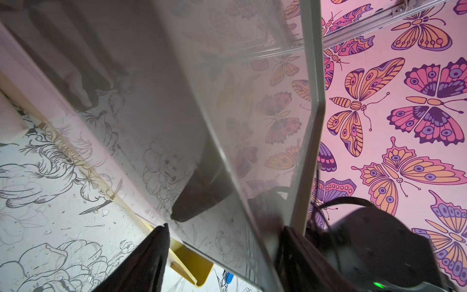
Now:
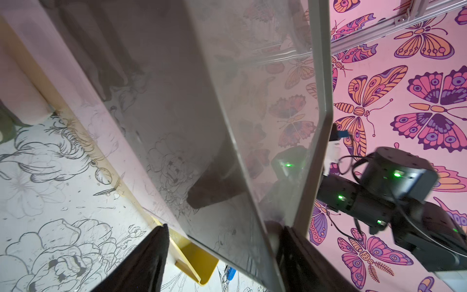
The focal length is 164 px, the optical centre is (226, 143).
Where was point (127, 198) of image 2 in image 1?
[117, 212]
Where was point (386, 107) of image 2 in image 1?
[383, 101]
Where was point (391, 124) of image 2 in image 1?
[388, 118]
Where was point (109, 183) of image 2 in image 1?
[96, 199]
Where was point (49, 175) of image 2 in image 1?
[27, 198]
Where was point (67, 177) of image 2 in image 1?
[48, 198]
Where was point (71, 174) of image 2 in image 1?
[53, 195]
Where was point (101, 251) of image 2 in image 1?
[91, 271]
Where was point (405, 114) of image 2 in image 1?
[401, 108]
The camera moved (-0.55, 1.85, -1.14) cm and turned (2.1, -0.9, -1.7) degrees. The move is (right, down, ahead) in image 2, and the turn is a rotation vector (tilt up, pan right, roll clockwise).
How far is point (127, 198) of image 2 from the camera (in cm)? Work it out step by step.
Match in image 1: (117, 212)
Lens distortion: small
Without the rotation = (117, 212) rotated by (-2.1, 0.9, 1.7) degrees = (117, 215)
Parallax in y = 215 - 198 = 17 px
Pixels from centre = 215 - 143 = 72 px
Depth = (focal length * move down - pixels from centre * move ahead) / parallax = (164 * 1.85 - 72 * (-1.14)) / 17 = (303.4 - (-82.08)) / 17 = 385.48 / 17 = 22.7 cm
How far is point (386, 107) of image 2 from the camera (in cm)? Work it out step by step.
Match in image 1: (383, 101)
Lens distortion: small
Without the rotation = (383, 101) rotated by (-2.1, 0.9, 1.7) degrees = (388, 111)
Parallax in y = 111 - 107 = 4 px, too small to triangulate
Estimated depth ~ 57.1 cm
